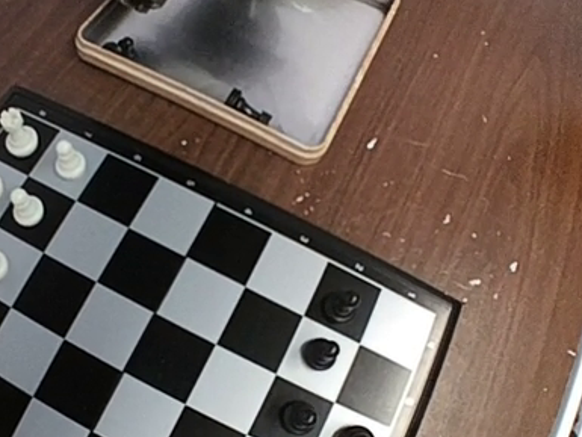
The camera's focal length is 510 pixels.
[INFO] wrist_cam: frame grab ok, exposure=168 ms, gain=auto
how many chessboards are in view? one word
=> One
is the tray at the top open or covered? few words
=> open, no lid on it
Find the depth of point <192, 29>.
=> 31.5 cm
Camera distance of the wooden-rimmed metal tray near <263, 21>?
=> 32.9 cm
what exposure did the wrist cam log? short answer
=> 168 ms
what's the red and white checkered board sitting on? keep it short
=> the board is black and light grey, on a brown wood-look surface
Estimate the distance from the camera to point <557, 147>.
=> 34.7 cm
